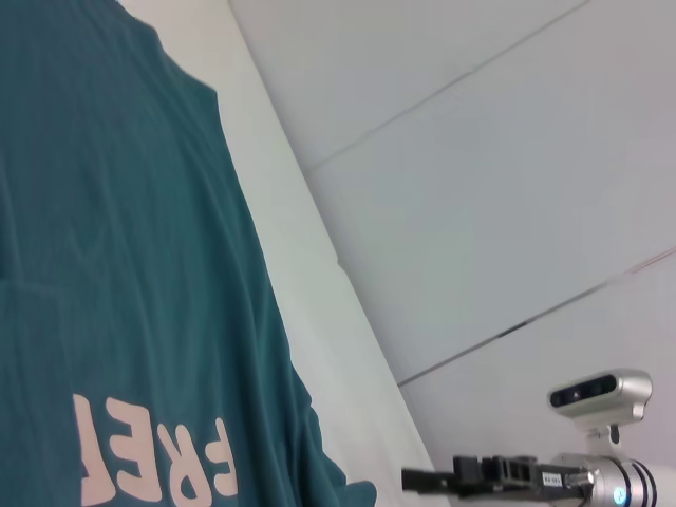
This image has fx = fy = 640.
Quick one: depth of the grey wall panels @ <507, 158>?
A: 3727mm
B: 468mm
C: 934mm
D: 1866mm
C
What depth does the camera see pixel <669, 181> at?
A: 1737mm
B: 845mm
B
So how far is pixel <261, 248> from the grey wall panels @ <507, 158>?
A: 456mm
B: 238mm
A
What's the range from the camera to pixel <261, 248>?
A: 1910mm
B: 643mm
C: 924mm
D: 1329mm
B
